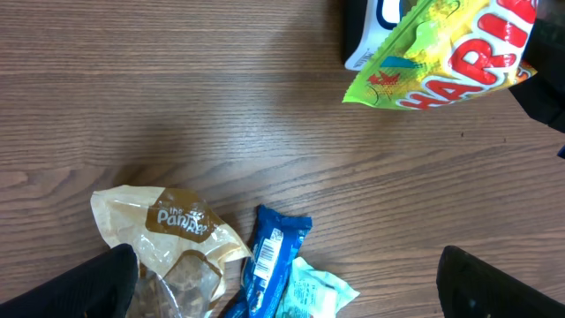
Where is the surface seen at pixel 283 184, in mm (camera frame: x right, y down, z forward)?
(0, 26, 315)

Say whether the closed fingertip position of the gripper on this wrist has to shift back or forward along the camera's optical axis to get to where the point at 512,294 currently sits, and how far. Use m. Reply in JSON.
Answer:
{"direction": "back", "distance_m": 0.032}

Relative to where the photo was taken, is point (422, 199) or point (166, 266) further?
point (422, 199)

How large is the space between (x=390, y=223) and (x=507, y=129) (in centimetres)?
20.7

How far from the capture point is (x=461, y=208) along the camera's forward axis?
14.35 inches

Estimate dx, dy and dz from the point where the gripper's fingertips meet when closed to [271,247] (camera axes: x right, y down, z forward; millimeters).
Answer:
(-11, 52, 185)

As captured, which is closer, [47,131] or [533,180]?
[47,131]

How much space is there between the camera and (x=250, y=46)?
304 millimetres

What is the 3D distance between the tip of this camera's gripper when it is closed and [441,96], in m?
0.13

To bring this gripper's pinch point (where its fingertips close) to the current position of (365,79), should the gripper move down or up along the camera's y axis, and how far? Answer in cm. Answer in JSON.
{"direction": "up", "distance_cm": 8.2}

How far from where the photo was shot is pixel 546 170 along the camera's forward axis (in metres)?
0.39

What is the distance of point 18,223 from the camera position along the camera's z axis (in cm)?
26.4

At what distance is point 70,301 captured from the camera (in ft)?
0.20

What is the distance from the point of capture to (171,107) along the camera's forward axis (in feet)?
0.95

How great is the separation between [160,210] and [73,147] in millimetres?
118

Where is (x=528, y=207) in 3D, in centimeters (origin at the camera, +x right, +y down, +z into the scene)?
(33.3, 6.4, 38.7)

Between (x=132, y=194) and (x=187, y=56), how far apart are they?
0.495 feet

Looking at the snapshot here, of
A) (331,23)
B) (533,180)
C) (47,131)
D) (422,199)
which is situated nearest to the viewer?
(47,131)

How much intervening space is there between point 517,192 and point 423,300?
0.20 meters

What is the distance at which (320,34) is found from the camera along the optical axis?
0.32 metres

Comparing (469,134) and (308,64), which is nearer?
(308,64)

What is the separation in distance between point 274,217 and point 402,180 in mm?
165

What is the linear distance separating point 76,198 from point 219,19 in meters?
0.23

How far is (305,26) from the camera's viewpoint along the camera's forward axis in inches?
12.43

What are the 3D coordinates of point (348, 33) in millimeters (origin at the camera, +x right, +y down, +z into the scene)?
(69, -138, 309)

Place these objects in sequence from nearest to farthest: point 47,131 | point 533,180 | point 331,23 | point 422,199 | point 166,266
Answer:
point 166,266, point 47,131, point 331,23, point 422,199, point 533,180

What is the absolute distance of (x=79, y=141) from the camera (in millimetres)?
272
